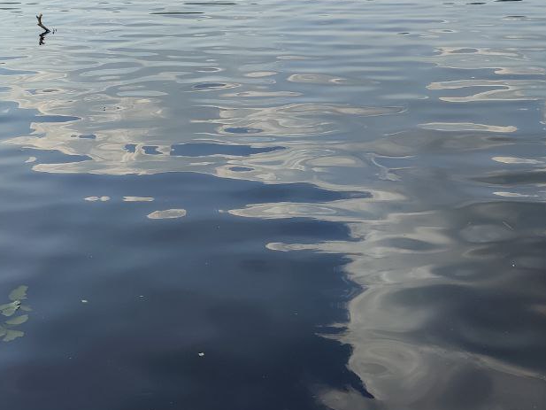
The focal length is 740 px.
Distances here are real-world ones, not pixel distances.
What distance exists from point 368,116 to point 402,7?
8511 mm

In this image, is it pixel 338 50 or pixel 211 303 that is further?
pixel 338 50

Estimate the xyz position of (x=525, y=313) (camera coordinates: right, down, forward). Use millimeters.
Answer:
(1627, 691, 4937)

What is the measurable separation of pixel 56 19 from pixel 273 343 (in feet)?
47.9

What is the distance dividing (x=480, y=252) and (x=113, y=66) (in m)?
8.35

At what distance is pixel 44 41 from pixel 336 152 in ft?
29.7

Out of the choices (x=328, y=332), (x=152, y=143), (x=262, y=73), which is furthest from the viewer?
(x=262, y=73)

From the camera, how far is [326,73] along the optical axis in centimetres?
1137

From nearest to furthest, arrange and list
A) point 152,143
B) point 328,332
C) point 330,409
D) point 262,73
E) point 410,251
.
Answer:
1. point 330,409
2. point 328,332
3. point 410,251
4. point 152,143
5. point 262,73

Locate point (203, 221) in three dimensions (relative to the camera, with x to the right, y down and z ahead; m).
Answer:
(-0.61, 0.14, 6.51)

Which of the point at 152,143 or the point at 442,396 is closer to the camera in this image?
the point at 442,396

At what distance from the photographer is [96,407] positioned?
4152 mm

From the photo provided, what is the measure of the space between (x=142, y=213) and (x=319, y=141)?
2.52m

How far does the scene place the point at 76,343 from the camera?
4775 mm

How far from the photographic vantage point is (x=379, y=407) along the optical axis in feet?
13.5

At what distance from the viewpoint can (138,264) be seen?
5803mm

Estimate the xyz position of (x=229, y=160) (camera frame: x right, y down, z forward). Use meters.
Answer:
(-0.47, -0.48, 7.91)

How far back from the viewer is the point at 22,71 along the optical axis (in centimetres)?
1234

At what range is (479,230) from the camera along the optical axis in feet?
20.2

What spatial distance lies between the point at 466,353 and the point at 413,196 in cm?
255

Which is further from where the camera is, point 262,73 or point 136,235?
point 262,73

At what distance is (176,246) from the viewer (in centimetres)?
608

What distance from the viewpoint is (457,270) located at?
5.55 meters
